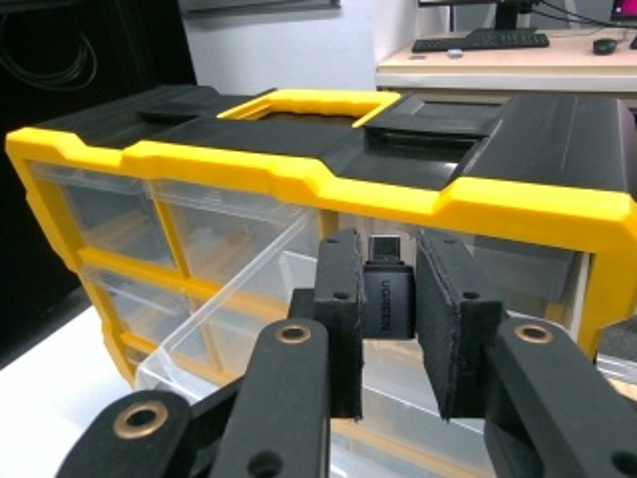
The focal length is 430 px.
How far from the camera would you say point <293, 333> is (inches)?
2.9 in.
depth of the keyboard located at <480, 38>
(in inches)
56.9 in.
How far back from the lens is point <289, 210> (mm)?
214 mm.
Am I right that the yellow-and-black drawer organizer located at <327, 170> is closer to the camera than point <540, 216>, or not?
Nope.
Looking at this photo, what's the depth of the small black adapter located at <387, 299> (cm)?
9.0 cm.
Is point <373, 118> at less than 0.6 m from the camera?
Yep.
